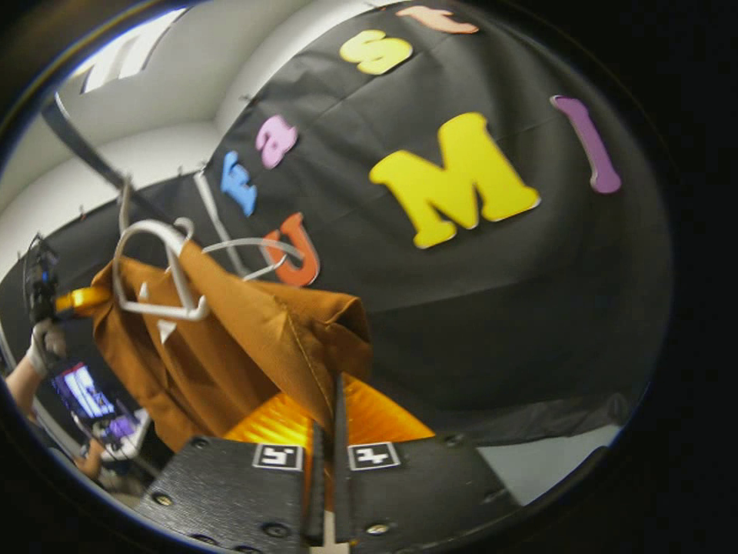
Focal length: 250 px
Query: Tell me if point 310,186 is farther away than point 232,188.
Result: no
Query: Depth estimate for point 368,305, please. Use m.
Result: approx. 0.919 m
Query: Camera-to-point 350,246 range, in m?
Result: approx. 0.843 m
